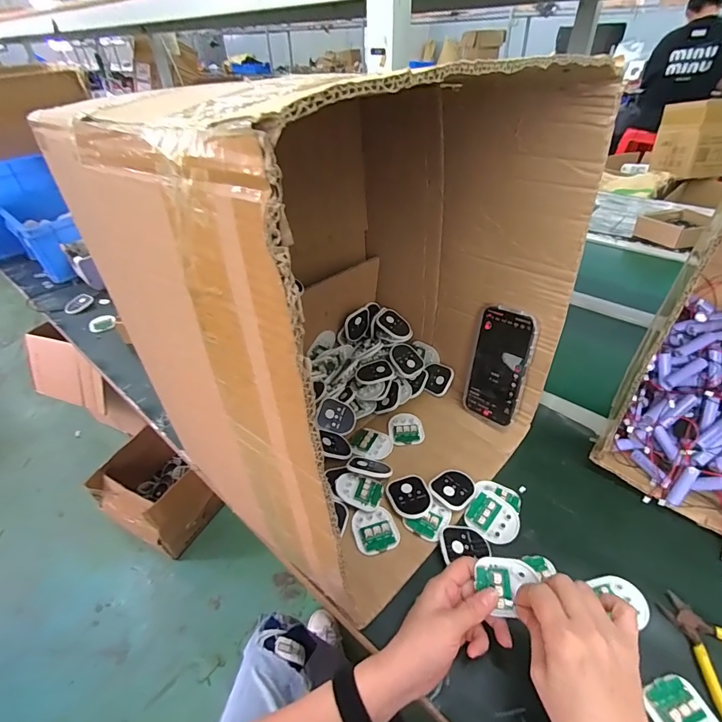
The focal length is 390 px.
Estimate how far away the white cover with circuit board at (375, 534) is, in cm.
45.9
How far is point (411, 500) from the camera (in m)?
0.48
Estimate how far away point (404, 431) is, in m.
0.57
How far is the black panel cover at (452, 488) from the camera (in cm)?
49.7
